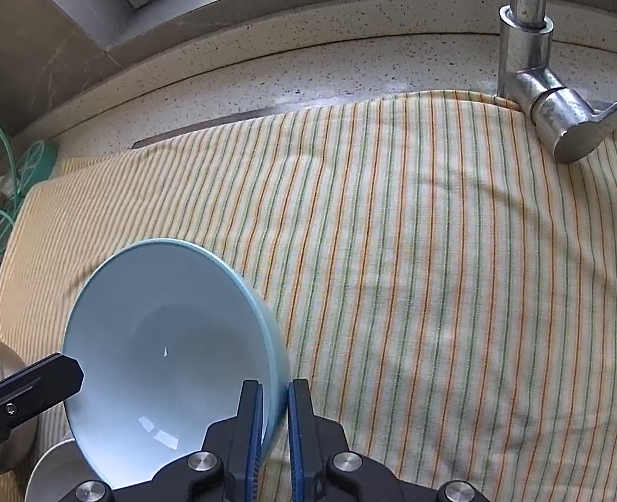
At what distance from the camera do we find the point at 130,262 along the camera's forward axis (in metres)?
0.141

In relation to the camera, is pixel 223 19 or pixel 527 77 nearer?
pixel 527 77

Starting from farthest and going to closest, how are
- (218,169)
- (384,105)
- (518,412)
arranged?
(218,169) > (384,105) > (518,412)

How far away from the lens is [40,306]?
29.5cm

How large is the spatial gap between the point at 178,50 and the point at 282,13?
132 mm

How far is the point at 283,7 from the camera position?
1.053 feet

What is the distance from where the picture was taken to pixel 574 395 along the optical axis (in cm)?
14.2

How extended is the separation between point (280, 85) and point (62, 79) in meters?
0.343

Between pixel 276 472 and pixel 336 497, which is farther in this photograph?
pixel 276 472

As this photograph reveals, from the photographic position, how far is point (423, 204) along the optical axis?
0.686 ft

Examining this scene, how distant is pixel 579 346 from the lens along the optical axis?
151 mm

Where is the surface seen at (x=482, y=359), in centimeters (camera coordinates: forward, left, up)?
(16.6, -9.1, -5.3)

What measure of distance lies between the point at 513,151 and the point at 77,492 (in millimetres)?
262

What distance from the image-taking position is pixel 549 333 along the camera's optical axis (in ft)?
0.525

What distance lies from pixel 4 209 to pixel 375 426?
23.86 inches

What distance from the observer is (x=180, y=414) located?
14.3 centimetres

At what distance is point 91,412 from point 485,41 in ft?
1.410

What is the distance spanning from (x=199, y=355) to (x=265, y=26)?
34.0 centimetres

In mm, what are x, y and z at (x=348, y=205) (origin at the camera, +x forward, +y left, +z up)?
(225, -25, 28)

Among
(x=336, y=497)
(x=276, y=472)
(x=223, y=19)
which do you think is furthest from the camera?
(x=223, y=19)

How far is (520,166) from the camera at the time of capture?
0.197 m

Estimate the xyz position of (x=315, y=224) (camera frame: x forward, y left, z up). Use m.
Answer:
(0.227, -0.004, 0.017)

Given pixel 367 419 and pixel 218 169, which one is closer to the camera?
pixel 367 419
